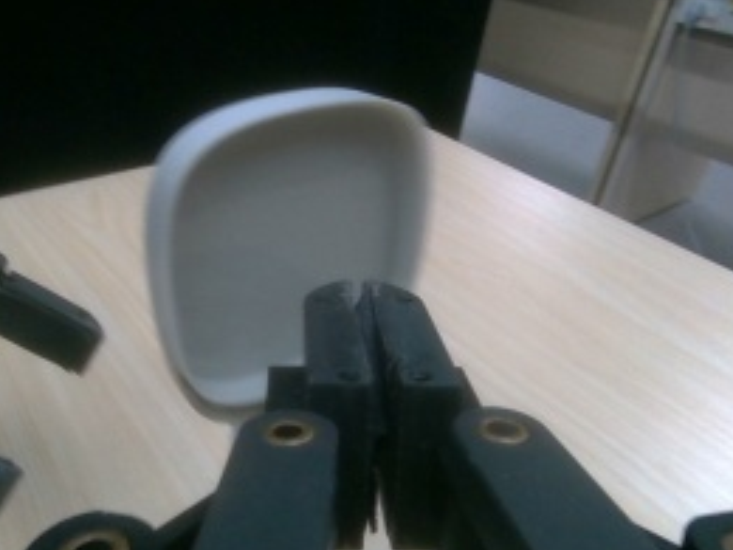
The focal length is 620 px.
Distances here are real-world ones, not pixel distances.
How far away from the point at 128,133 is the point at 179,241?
0.70 metres

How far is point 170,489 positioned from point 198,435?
3.1cm

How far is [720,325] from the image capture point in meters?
0.40

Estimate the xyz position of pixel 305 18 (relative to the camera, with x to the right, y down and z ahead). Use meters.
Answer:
(-0.093, -0.382, 0.918)

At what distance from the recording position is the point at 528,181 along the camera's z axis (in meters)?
0.54

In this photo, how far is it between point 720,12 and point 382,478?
1.61 m

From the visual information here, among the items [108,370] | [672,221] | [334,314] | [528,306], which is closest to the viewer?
[334,314]

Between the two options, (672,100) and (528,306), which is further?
(672,100)

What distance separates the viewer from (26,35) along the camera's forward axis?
626 millimetres

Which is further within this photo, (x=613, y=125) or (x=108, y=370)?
(x=613, y=125)

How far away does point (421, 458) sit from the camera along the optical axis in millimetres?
75

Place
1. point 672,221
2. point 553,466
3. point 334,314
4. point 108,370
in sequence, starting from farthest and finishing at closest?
point 672,221
point 108,370
point 334,314
point 553,466

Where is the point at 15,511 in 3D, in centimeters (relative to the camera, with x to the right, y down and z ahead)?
(-14.2, 9.6, 23.0)

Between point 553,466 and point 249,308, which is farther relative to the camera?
point 249,308

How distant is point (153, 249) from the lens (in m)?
0.12

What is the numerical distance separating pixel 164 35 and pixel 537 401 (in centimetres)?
64.8

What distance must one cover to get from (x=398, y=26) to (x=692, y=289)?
32.53 inches

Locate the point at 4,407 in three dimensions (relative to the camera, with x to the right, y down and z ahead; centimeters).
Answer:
(-17.2, 6.3, 27.2)

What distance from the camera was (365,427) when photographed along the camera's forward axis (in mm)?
76

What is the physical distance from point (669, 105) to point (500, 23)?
1.715 ft

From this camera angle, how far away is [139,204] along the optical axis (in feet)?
1.45

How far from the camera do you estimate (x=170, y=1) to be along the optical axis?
733 millimetres

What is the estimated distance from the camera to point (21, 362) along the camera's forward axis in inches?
11.70
